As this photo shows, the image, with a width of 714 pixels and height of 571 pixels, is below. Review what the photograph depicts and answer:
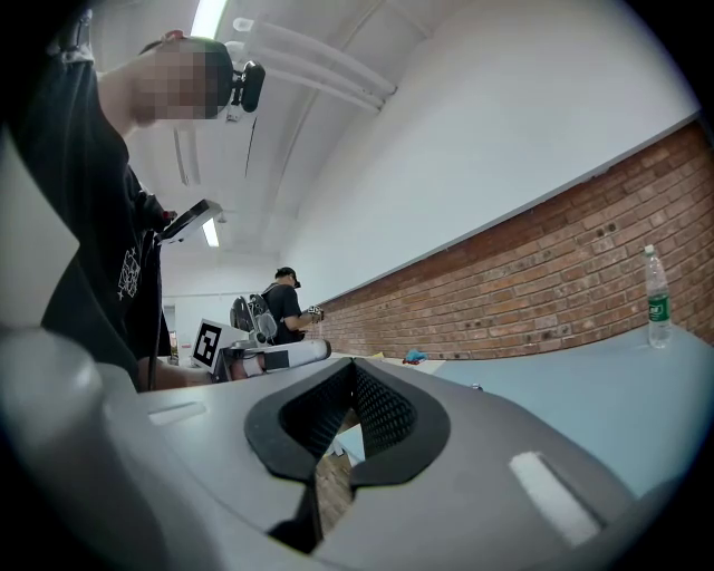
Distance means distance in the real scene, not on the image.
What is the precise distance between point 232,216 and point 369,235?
274.1cm

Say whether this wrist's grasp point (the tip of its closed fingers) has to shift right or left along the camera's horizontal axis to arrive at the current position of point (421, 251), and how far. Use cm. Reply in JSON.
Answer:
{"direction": "right", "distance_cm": 37.6}

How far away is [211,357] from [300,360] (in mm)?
127

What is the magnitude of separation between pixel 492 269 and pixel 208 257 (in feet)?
16.037

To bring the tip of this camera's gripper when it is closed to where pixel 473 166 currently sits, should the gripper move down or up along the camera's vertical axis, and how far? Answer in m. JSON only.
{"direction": "up", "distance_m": 0.612}

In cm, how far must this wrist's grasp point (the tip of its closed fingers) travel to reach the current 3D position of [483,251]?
94.6

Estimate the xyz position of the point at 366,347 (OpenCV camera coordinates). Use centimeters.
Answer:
(9.4, 63.7, 157.8)

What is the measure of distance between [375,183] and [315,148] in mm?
1130

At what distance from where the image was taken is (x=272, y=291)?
4.378 feet

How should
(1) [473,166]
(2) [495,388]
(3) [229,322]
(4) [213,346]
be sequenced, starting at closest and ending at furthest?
(4) [213,346] < (2) [495,388] < (1) [473,166] < (3) [229,322]

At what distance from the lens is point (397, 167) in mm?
997

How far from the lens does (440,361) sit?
931 mm

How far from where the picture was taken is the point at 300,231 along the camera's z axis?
265.3cm

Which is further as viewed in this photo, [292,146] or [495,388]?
[292,146]

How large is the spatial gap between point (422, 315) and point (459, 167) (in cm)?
90.0

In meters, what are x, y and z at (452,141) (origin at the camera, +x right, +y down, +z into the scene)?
(0.514, -0.761, 0.674)

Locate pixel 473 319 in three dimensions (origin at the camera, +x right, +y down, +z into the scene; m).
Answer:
(0.639, 0.205, 0.803)

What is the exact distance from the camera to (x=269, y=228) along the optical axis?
303.3 cm

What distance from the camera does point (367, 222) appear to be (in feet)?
4.221

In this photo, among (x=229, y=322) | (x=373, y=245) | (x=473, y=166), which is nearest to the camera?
(x=473, y=166)

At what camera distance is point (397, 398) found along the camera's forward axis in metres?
0.066

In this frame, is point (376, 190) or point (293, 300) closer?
point (376, 190)

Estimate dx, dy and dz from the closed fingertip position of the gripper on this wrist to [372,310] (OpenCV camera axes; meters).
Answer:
(0.144, 0.203, 1.392)

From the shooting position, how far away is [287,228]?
123.84 inches

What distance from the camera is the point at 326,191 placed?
186.2cm

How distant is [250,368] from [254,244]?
13.667ft

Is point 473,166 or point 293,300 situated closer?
point 473,166
